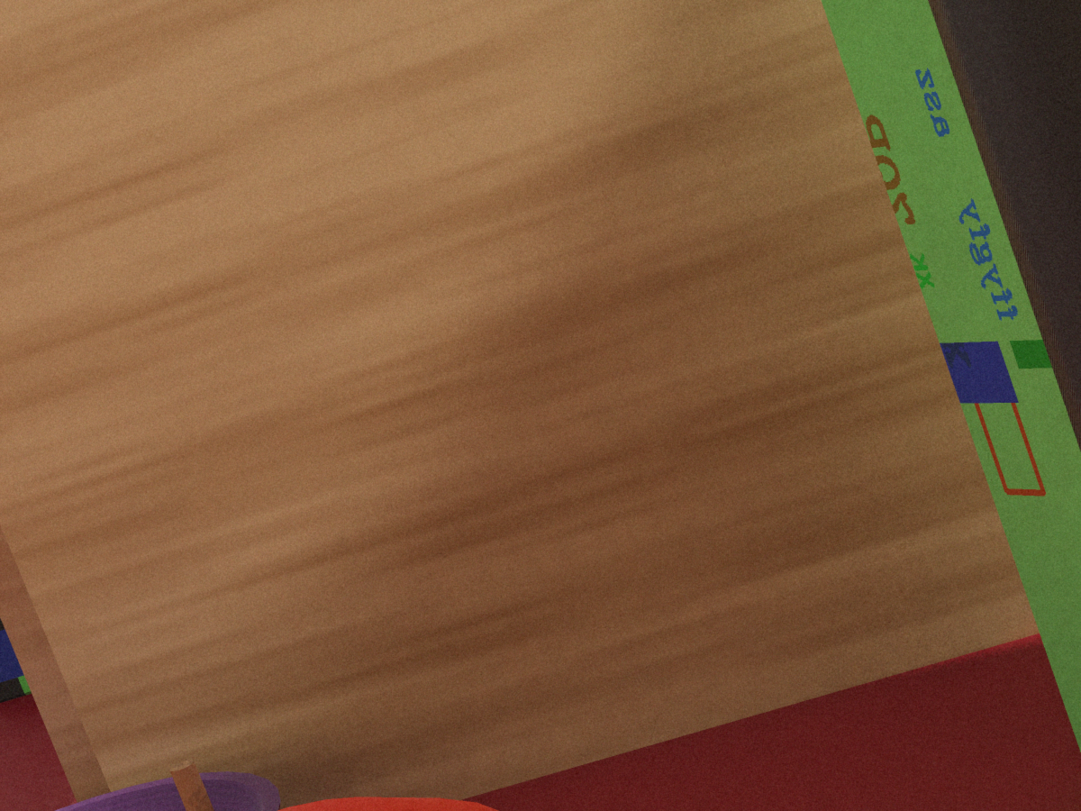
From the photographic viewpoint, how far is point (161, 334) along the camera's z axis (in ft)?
1.775

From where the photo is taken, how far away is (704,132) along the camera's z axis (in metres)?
0.516

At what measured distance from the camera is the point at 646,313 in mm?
526

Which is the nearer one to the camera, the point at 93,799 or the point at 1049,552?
the point at 1049,552

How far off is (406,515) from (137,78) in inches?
3.45

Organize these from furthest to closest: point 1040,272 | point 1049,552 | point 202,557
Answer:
point 202,557 > point 1049,552 > point 1040,272

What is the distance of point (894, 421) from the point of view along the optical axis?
0.524 meters

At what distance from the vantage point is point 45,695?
56.7 cm

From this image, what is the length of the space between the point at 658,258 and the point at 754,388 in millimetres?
27

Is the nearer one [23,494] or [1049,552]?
[1049,552]

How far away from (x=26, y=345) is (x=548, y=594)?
0.100 m

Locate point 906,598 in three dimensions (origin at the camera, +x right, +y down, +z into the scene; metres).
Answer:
(0.062, 0.033, 0.531)

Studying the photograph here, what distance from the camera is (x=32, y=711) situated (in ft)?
2.399

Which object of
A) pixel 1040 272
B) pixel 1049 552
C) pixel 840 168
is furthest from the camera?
pixel 840 168

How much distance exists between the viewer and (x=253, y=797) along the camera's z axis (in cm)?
53.2

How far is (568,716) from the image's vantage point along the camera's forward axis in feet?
1.795

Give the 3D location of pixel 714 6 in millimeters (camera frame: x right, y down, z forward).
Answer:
(28, -65, 510)

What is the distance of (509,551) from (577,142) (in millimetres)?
73

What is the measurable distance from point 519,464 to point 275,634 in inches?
2.16

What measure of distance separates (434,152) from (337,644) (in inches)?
3.54

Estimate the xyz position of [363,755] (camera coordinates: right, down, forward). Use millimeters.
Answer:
(-31, 62, 556)

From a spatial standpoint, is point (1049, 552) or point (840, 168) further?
point (840, 168)

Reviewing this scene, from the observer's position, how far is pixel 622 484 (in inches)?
21.04
